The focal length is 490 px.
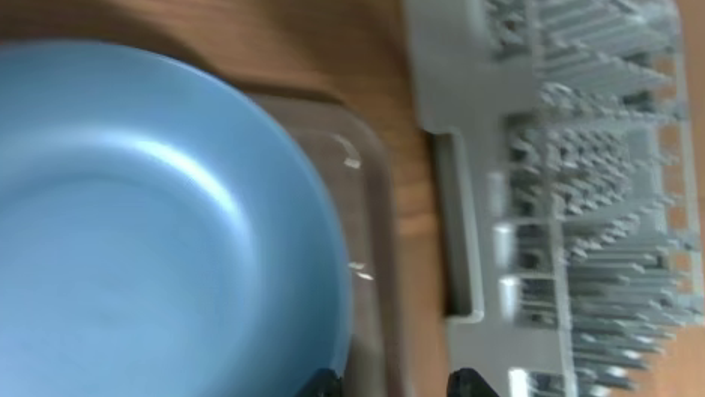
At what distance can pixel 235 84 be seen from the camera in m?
0.280

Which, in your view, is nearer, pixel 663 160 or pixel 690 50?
pixel 663 160

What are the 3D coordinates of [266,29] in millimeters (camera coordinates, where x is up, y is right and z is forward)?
(100, -50, 299)

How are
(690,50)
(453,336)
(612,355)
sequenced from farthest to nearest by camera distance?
(690,50), (612,355), (453,336)

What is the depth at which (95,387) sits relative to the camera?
8.43 inches

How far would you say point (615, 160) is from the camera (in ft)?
2.161

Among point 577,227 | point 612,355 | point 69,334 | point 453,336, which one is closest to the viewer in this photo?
point 69,334

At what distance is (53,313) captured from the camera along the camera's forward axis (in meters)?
0.206

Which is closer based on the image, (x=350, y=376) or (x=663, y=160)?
(x=350, y=376)

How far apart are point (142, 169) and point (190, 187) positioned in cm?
2.3

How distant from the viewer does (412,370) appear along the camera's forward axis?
36.4 centimetres

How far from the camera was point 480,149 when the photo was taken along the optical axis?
14.11 inches

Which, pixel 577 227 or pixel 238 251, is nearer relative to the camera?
pixel 238 251

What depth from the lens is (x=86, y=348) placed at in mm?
213

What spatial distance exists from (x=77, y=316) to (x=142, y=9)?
5.76 inches

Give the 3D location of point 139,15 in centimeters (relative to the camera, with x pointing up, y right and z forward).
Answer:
(8.8, -10.2, 24.7)

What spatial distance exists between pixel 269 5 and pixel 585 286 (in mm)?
381

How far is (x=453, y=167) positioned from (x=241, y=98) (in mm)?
204

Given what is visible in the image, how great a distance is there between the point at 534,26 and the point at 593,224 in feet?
1.155

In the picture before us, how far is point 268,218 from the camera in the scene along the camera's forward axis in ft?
0.842

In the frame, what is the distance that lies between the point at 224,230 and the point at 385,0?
0.225 m

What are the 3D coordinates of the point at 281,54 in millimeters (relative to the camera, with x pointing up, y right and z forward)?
(87, -42, 305)

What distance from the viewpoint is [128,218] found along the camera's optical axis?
0.753ft
